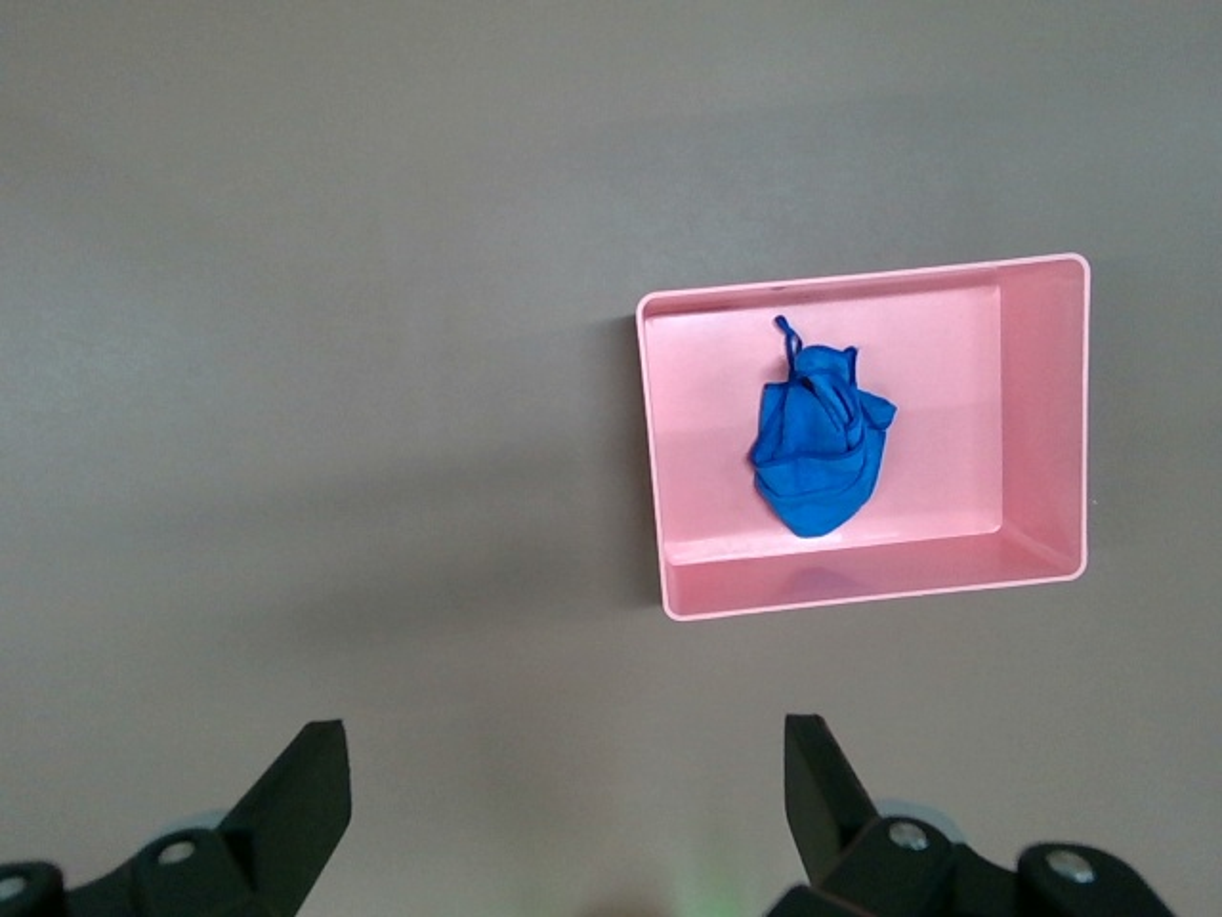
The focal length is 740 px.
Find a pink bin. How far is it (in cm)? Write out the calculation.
Pixel: (974, 348)
Edges: (651, 458), (1085, 417)
Size in pixels = sqrt((1085 - 651)^2 + (458 - 417)^2) = 436 px
Real size: about 33.0 cm
Depth = focal length * real size / size in pixels = 740 * 33.0 / 436 = 56.0 cm
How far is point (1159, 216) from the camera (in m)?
0.60
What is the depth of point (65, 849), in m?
0.69
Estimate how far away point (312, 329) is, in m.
0.61
